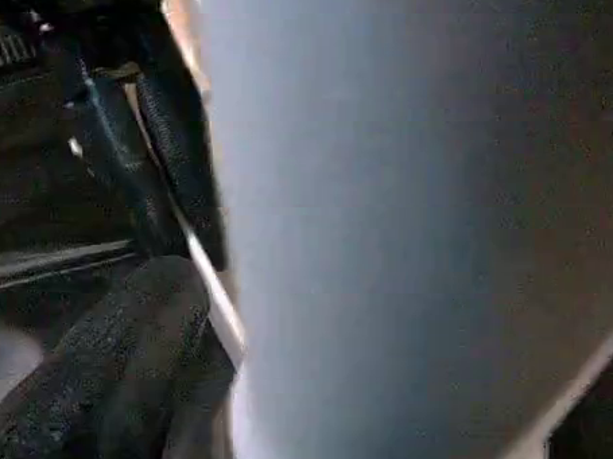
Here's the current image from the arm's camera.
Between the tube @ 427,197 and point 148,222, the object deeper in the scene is point 148,222.
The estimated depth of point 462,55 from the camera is 1.6 inches.
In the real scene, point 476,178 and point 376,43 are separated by 0.5 inches, point to point.
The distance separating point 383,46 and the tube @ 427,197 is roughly 0.5 inches.
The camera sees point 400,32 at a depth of 1.6 inches.
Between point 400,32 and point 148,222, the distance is 6.5 inches.
